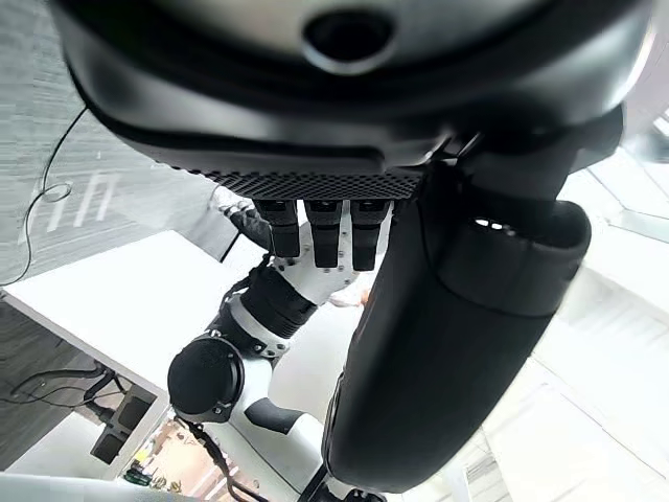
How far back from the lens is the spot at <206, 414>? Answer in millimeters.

Around 282mm

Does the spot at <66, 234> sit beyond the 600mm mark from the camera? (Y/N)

Y

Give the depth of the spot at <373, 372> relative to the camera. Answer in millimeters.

Around 73mm

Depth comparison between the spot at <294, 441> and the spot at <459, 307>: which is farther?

The spot at <294, 441>

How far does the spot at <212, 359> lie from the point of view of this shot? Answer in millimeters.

Around 289mm

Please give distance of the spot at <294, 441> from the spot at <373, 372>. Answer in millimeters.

Around 257mm

